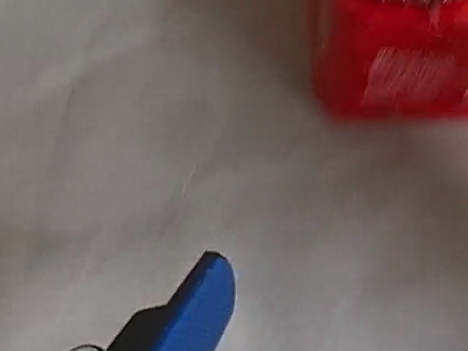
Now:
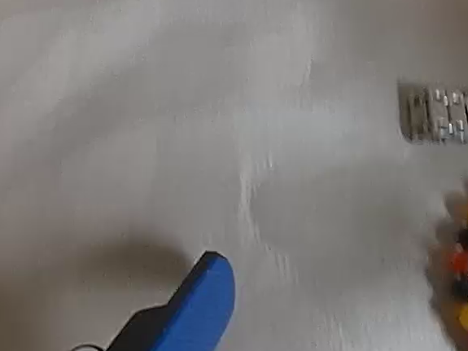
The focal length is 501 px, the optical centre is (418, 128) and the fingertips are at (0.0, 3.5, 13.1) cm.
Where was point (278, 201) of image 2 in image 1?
out of view
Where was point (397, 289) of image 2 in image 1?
out of view
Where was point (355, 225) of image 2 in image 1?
out of view
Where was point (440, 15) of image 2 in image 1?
[366, 297]
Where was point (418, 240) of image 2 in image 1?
out of view
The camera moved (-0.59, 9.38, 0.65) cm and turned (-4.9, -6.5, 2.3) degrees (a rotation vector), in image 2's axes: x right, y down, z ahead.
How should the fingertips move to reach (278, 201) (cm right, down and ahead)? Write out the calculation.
Same point in image 1: out of view, so can't triangulate
Depth ≈ 14.1 cm
Right of the camera ≈ -4.1 cm
Down from the camera ≈ 2.1 cm
From the fingertips = (right, down, depth) - fingertips = (-4.1, 2.1, 14.1) - (0.0, 3.5, 13.1) = (-4.1, -1.4, 1.0) cm
Between the fingers? maybe
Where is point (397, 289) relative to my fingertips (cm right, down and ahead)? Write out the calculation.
Same point in image 1: out of view, so can't triangulate
Depth ≈ 13.5 cm
Right of the camera ≈ -0.6 cm
Down from the camera ≈ 4.5 cm
From the fingertips = (right, down, depth) - fingertips = (-0.6, 4.5, 13.5) - (0.0, 3.5, 13.1) = (-0.6, 1.0, 0.4) cm
Between the fingers? maybe
